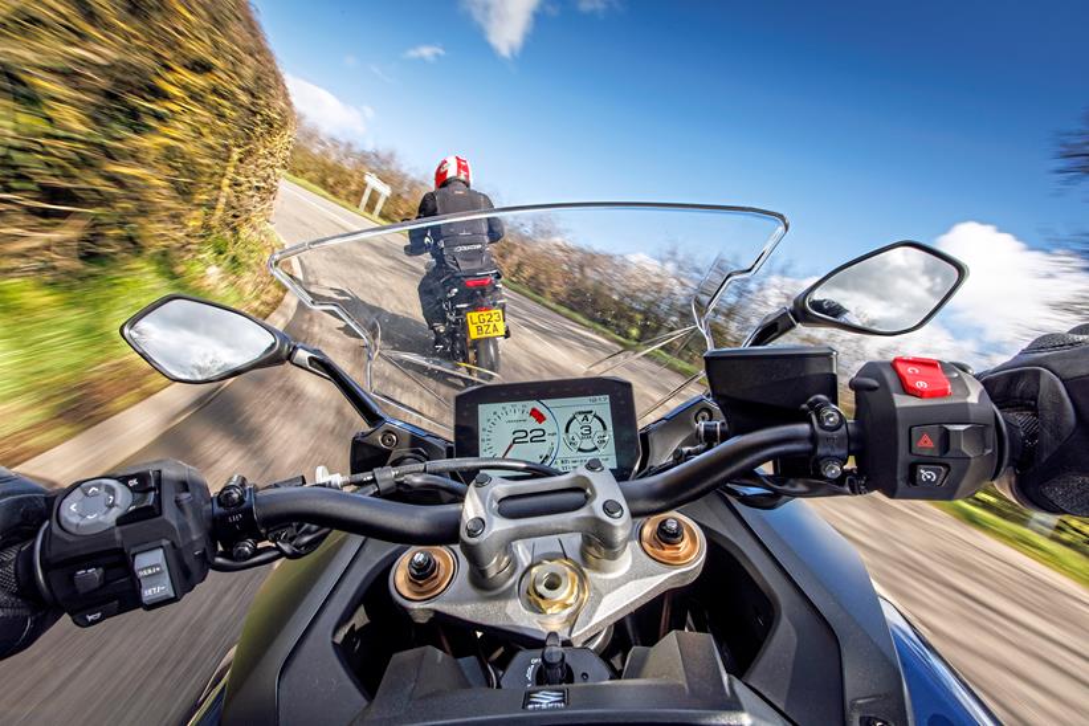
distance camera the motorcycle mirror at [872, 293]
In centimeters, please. 62.5cm
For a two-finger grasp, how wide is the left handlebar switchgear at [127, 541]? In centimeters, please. 8.0cm
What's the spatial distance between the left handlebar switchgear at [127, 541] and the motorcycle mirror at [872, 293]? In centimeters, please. 57.9cm
